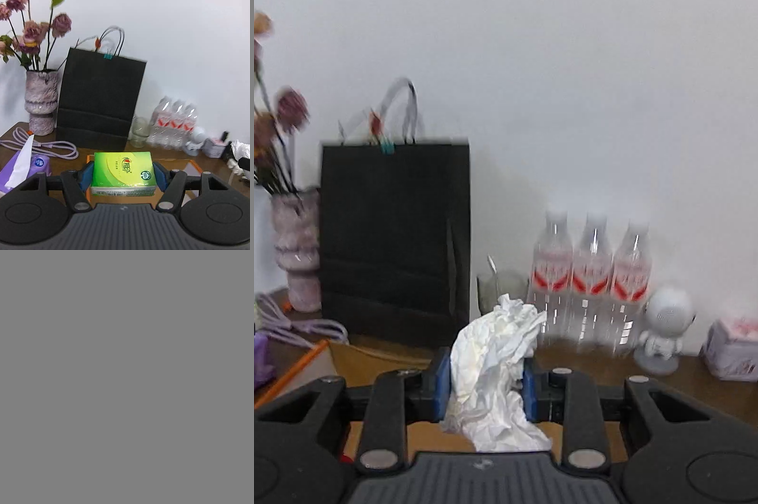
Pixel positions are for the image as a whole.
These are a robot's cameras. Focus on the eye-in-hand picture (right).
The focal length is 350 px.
**Measure the point at (x=534, y=186) to the crumpled white paper at pixel (x=493, y=372), straight line. Answer in a sentence.**
It comes to 486 millimetres.

**Measure the point at (x=403, y=50) to the point at (x=654, y=263), straight line. Answer in a sentence.**
It comes to 579 millimetres.

**Measure the point at (x=731, y=271) to the point at (x=639, y=28), straight line. Answer in a sentence.**
It comes to 431 millimetres.

**Measure the point at (x=710, y=366) to the point at (x=701, y=336), straight line. Answer in a sentence.**
It comes to 66 millimetres.

